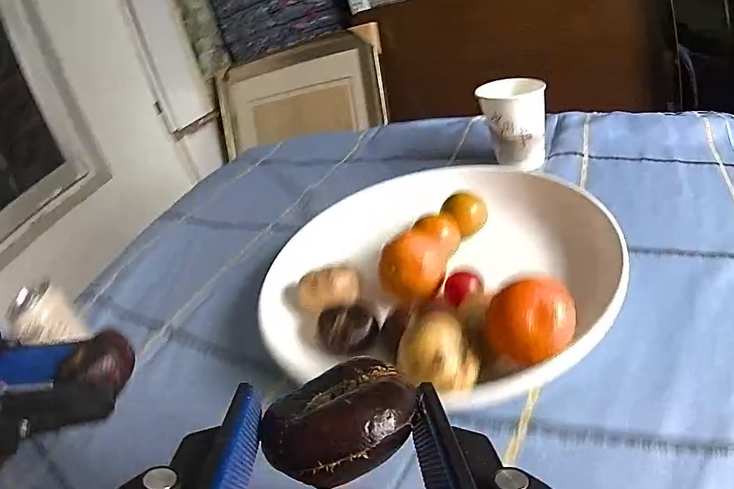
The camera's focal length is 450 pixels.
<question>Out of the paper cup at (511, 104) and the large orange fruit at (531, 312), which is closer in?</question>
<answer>The large orange fruit is nearer the lens.</answer>
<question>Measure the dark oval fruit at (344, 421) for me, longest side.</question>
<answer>4.3 cm end to end.</answer>
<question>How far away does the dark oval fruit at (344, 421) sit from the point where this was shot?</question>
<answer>It's roughly 10.9 cm from the lens.</answer>
